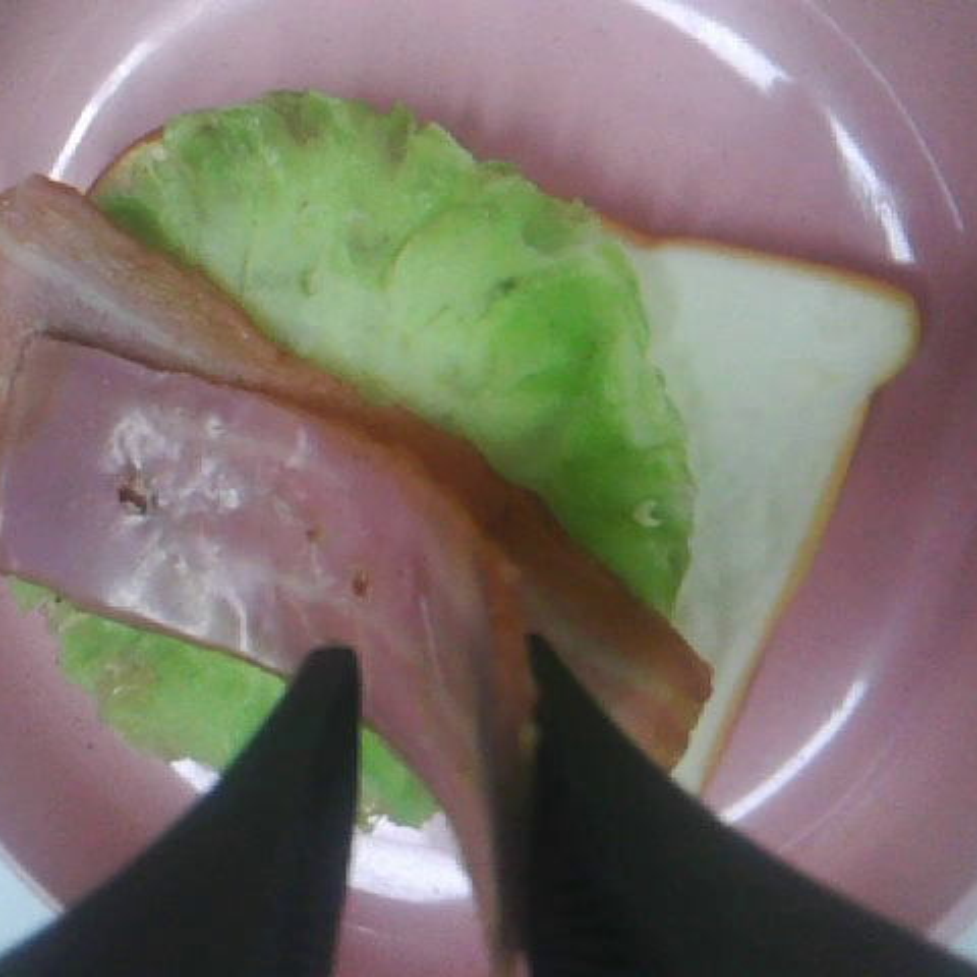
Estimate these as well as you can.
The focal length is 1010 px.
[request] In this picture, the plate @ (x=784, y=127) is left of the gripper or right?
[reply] right
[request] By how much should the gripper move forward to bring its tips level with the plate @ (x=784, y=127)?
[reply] 5.4 cm
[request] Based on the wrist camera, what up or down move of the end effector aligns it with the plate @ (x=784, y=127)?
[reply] up: 6.3 cm
